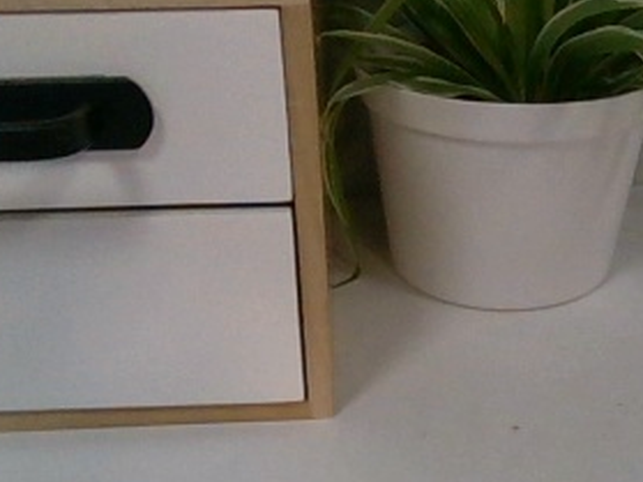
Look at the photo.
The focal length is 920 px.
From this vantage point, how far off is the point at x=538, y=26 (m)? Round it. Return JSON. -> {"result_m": 0.48}
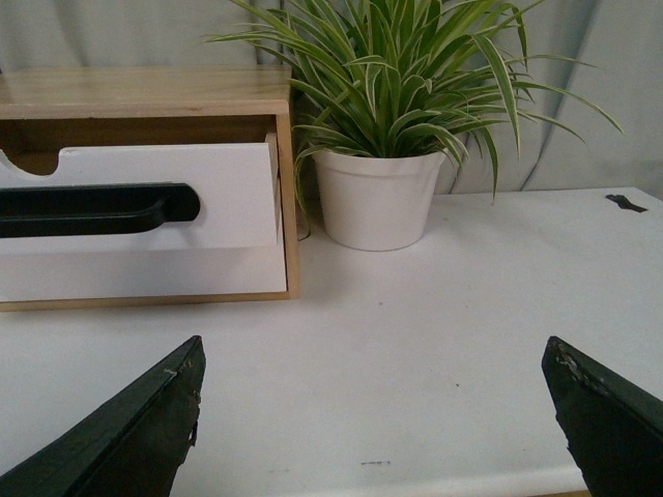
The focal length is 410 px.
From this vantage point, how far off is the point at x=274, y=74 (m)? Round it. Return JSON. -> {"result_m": 0.48}
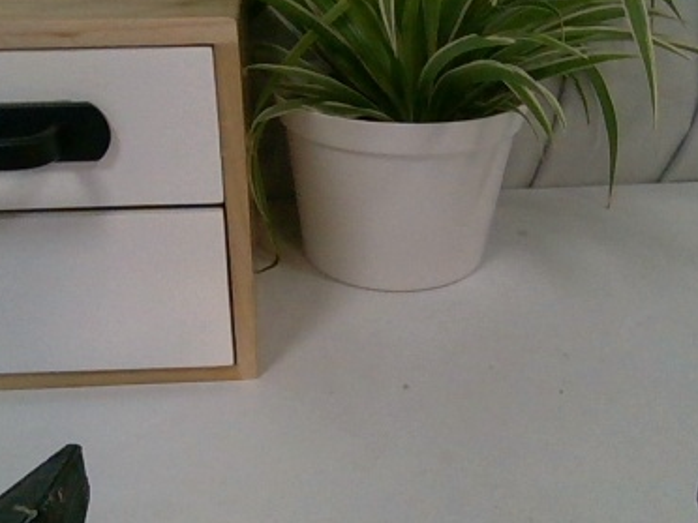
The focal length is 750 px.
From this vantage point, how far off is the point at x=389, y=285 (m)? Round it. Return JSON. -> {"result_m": 0.54}
